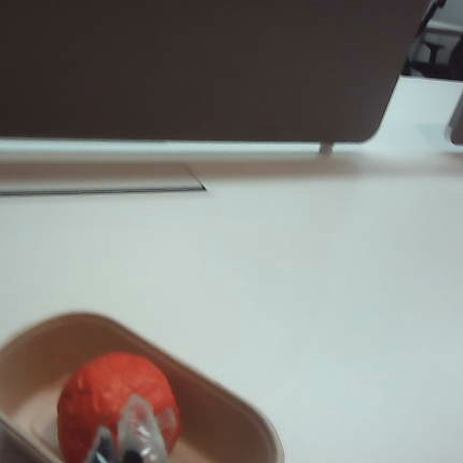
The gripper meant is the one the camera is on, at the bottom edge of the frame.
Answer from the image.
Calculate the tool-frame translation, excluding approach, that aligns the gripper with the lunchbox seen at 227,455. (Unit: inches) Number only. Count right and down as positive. [2, 7]
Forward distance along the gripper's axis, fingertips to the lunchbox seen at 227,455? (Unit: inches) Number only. 6
